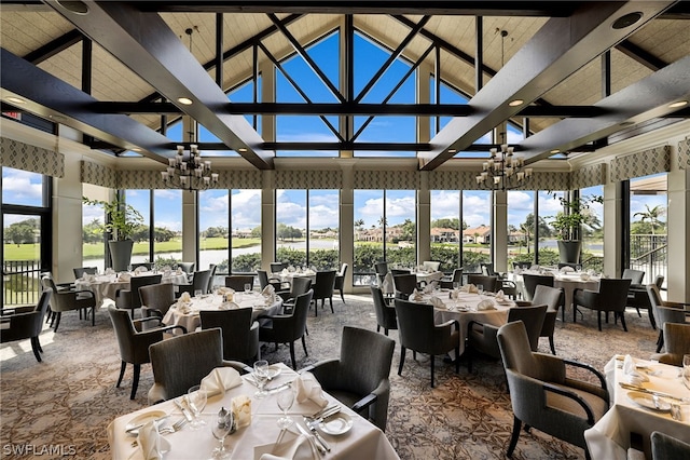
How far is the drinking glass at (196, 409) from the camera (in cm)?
156.1
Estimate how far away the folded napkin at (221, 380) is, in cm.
182.9
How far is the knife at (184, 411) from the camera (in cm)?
158.1
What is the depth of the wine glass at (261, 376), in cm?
186.3
